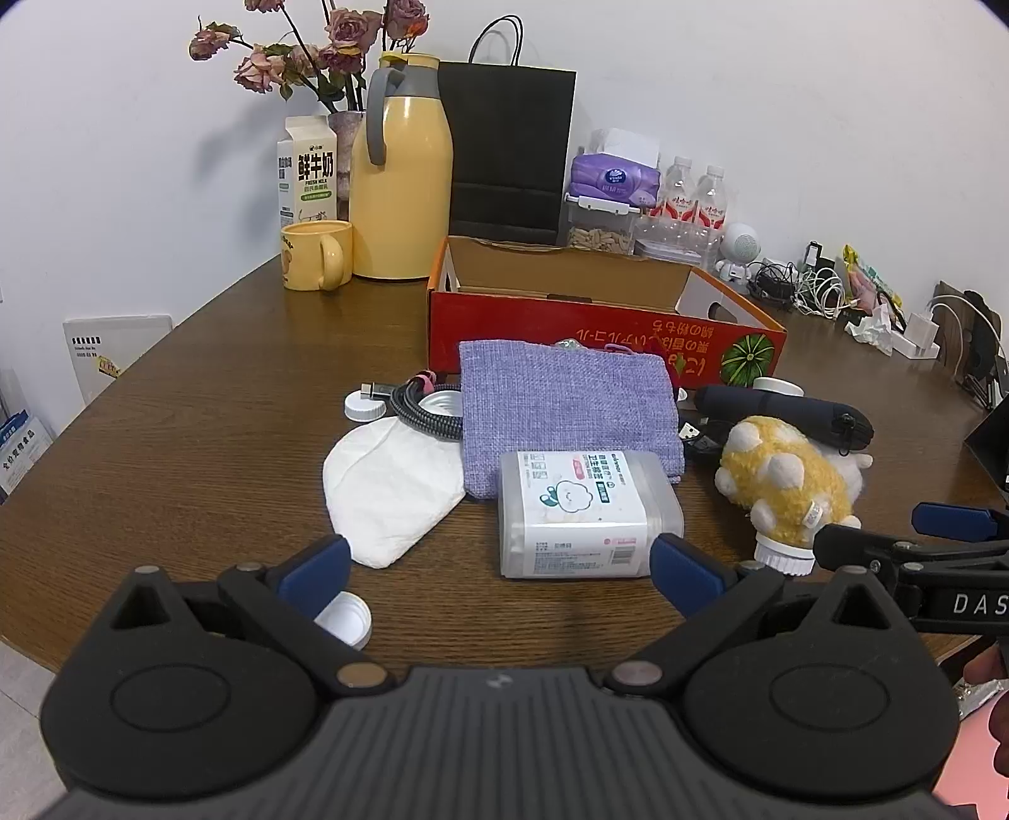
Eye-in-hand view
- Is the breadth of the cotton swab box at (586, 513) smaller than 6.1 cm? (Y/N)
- N.
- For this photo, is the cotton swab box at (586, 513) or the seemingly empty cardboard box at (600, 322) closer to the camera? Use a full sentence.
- Depth-wise, of the cotton swab box at (586, 513) and the seemingly empty cardboard box at (600, 322), the nearer is the cotton swab box.
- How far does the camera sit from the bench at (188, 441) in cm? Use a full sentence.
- In this image, the depth of the bench is roughly 27.6 cm.
